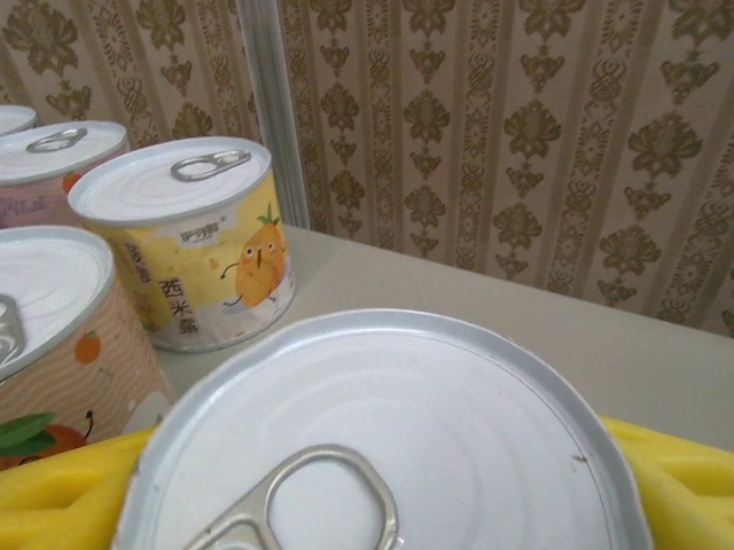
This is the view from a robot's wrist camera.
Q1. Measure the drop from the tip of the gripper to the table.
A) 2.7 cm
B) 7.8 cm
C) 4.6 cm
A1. C

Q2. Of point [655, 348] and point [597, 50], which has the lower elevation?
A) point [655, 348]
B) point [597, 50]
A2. A

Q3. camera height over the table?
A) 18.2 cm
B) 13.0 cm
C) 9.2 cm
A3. B

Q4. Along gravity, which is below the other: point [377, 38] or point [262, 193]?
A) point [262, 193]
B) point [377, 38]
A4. B

